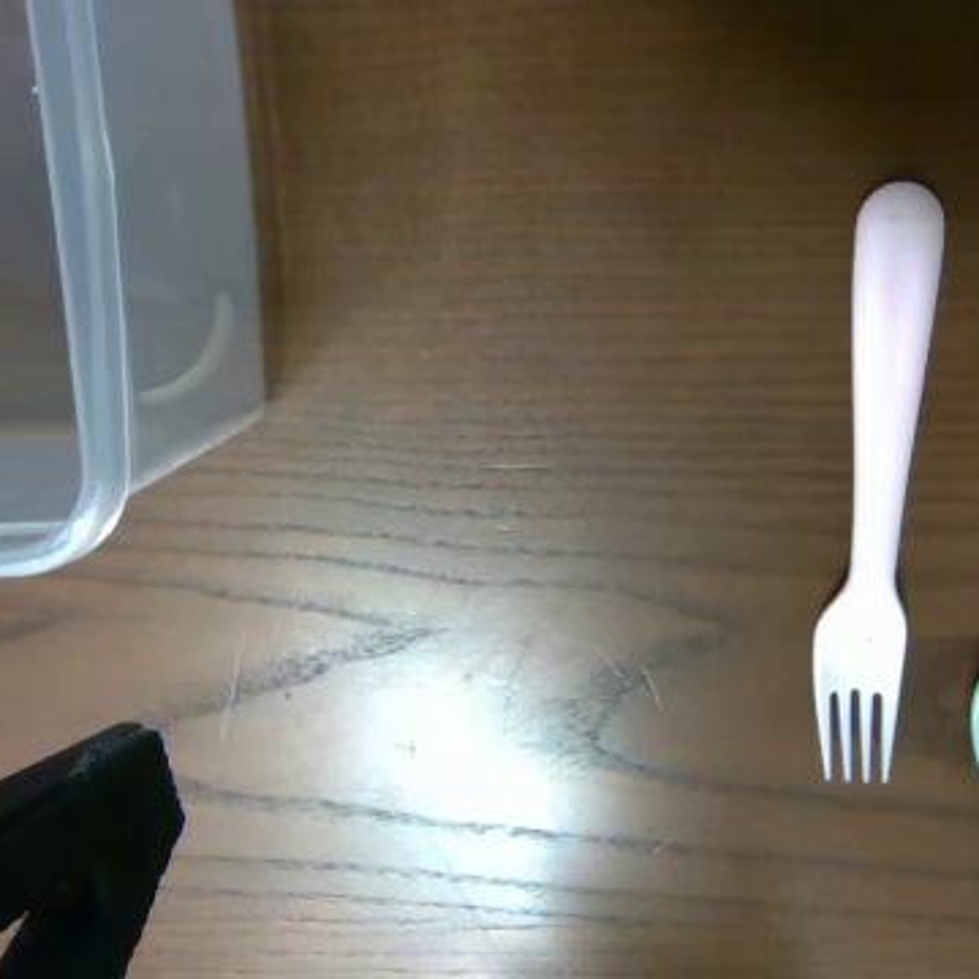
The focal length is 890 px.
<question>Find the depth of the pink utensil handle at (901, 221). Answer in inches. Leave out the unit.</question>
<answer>8.7</answer>
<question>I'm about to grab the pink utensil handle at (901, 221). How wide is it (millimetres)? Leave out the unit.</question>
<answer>18</answer>
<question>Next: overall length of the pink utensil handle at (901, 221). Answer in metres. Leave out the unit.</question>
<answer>0.106</answer>
